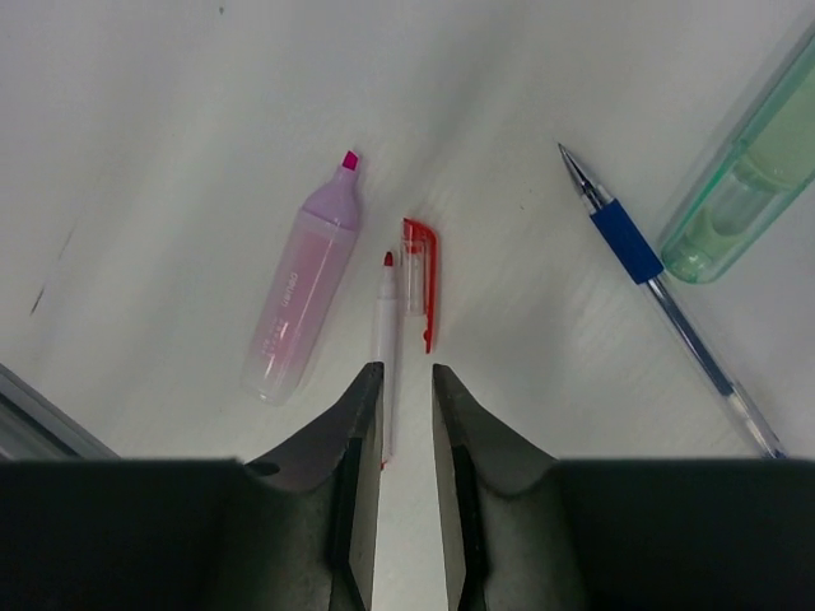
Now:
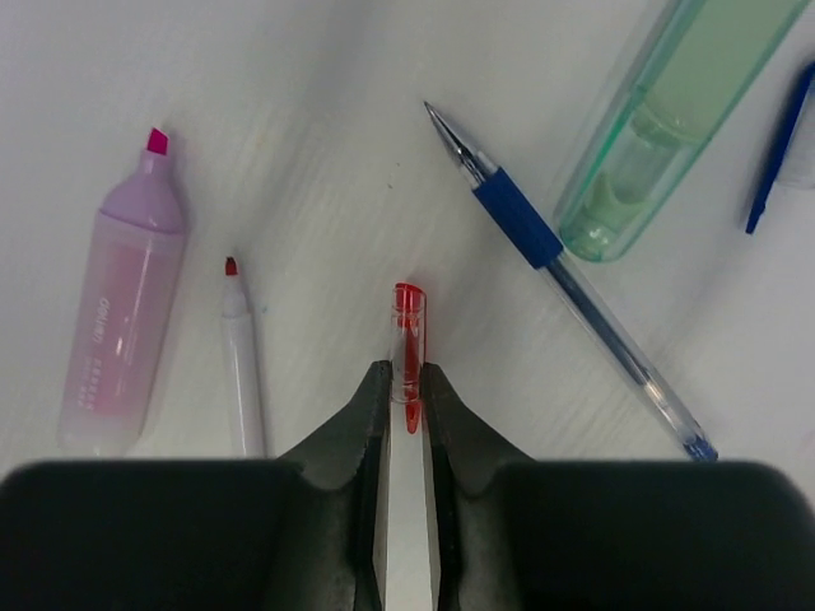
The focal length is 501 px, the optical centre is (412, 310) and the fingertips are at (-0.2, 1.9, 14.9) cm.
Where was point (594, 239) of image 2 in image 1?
[691, 264]
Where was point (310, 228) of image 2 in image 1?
[453, 235]
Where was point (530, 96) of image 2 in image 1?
[646, 143]
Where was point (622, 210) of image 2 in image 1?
[719, 241]
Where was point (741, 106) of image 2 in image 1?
out of view
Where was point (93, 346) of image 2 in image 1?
[280, 309]
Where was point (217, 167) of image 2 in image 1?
[387, 182]
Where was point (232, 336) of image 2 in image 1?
[381, 314]
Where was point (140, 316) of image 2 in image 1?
[316, 289]
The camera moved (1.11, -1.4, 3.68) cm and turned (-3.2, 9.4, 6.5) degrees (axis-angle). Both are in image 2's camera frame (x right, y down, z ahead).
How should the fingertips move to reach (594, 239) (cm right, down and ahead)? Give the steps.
Match in image 1: (691, 264)
Lens distortion: small
With the camera's turn undone = (691, 264) rotated by (3.2, -9.4, -6.5) degrees = (586, 215)
Parallax in y = 215 - 239 = -24 px
Pixels from centre = 215 - 310 = -95 px
Depth = (focal length × move down - pixels from centre × move ahead) / parallax = (501 × (-1.4) - (-95) × 3.68) / (-24) = (-701.4 - (-349.6)) / (-24) = -351.8 / (-24) = 14.7 cm
Right of the camera = (x - centre x) × depth / focal length = (594 - 412) × 14.7 / 501 = 5.3 cm
Down from the camera = (y - centre y) × depth / focal length = (239 - 310) × 14.7 / 501 = -2.1 cm
Offset = (right, down, depth) - fingertips = (5.3, -2.1, 14.7) - (-0.2, 1.9, 14.9) = (5.5, -4.0, -0.2) cm
Is that point where the fingertips would close? no
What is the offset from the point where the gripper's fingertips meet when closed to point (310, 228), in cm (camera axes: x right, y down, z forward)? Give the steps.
Match in image 1: (453, 235)
Lens distortion: small
With the camera's turn undone = (453, 235) rotated by (3.2, -9.4, -6.5) degrees = (360, 206)
Parallax in x = 360 - 310 = 50 px
Pixels from centre = 360 - 412 = -52 px
Depth = (focal length × move right - pixels from centre × move ahead) / parallax = (501 × 1.11 - (-52) × 3.68) / 50 = (556.11 - (-191.36)) / 50 = 747.47 / 50 = 14.9 cm
Right of the camera = (x - centre x) × depth / focal length = (310 - 412) × 14.9 / 501 = -3.0 cm
Down from the camera = (y - centre y) × depth / focal length = (228 - 310) × 14.9 / 501 = -2.4 cm
Offset = (right, down, depth) - fingertips = (-3.0, -2.4, 14.9) - (-0.2, 1.9, 14.9) = (-2.8, -4.3, 0.0) cm
Is that point where the fingertips would close? no
